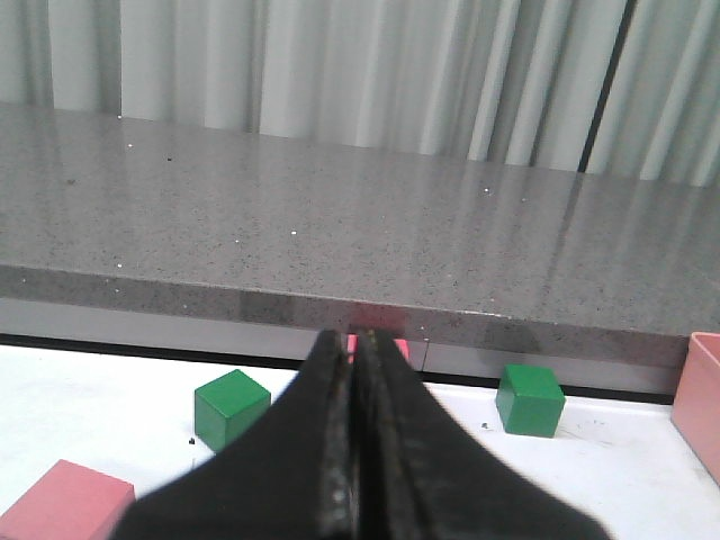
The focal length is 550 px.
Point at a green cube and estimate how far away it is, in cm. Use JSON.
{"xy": [531, 398], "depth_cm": 52.5}
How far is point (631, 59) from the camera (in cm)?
107.5
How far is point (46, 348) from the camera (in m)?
0.580
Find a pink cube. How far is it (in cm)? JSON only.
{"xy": [75, 503], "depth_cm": 35.2}
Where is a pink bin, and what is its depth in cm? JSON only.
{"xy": [695, 407], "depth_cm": 54.5}
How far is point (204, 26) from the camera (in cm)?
104.0
